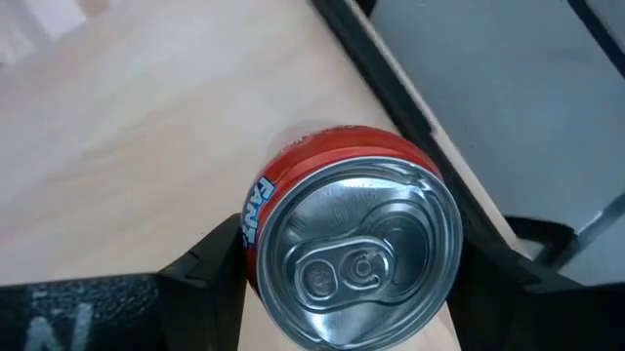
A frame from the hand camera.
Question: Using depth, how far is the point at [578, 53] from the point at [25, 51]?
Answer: 134.8 cm

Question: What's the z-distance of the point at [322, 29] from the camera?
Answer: 23.3 cm

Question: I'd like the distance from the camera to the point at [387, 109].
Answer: 23.8 cm

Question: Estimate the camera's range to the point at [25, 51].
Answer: 21.3 cm

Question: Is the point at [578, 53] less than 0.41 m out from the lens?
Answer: No

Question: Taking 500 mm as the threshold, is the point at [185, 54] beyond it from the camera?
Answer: No

